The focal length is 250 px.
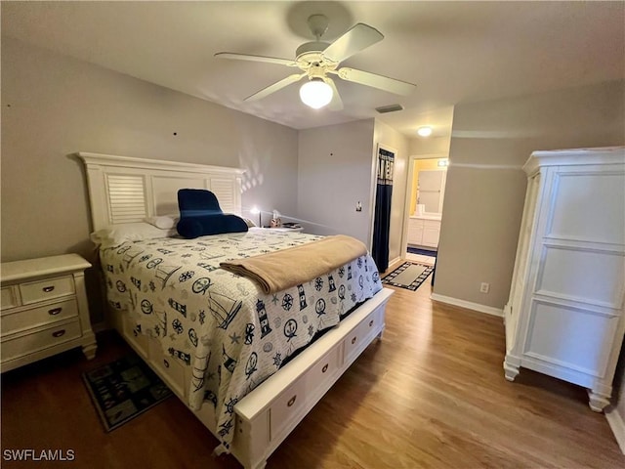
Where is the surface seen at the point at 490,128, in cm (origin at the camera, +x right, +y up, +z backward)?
(188, 112, -268)

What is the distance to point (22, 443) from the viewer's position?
1334 millimetres

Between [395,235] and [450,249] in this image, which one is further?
[395,235]

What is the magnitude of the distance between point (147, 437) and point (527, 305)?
8.37ft

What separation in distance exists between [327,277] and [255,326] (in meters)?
0.68

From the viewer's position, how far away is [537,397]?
1739 millimetres

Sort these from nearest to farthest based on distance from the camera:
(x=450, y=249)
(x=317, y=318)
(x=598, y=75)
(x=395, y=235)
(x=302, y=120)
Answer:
(x=317, y=318) → (x=598, y=75) → (x=450, y=249) → (x=302, y=120) → (x=395, y=235)

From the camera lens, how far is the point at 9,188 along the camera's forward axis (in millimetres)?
1848

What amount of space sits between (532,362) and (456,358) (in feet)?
1.62

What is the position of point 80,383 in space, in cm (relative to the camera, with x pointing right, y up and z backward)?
(-158, -101, -173)

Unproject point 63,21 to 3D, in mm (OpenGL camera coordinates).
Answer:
(-1565, 1343, -1597)

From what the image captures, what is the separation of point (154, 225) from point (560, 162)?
3.14 meters

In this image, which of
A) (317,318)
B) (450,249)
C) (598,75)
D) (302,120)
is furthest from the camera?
(302,120)

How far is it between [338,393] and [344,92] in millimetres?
2703

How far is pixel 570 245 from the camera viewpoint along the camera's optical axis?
64.0 inches

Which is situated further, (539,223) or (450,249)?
(450,249)

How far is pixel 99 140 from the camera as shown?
222 centimetres

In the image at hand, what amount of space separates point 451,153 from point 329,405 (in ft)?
9.24

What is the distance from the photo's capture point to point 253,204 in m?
3.70

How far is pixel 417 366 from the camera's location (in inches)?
79.0

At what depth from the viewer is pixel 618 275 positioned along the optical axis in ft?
4.98

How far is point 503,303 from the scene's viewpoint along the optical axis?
9.16ft

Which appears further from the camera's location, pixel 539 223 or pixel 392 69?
pixel 392 69
